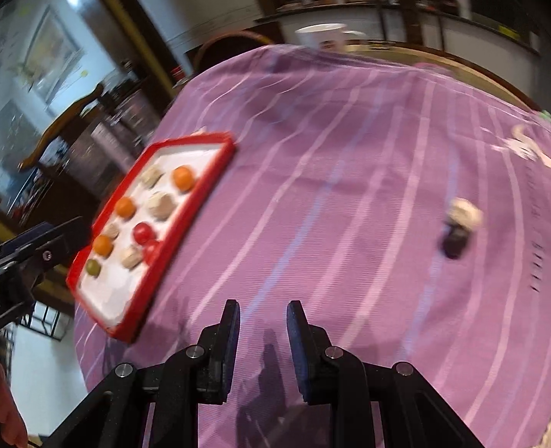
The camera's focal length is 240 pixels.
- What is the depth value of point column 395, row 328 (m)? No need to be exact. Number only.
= 0.14
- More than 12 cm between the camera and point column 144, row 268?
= Yes.
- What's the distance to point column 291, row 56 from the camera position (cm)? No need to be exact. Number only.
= 41
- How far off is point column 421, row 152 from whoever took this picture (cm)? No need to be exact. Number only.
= 23
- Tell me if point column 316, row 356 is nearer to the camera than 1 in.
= No.
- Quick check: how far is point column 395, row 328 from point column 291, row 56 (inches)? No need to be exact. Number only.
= 20
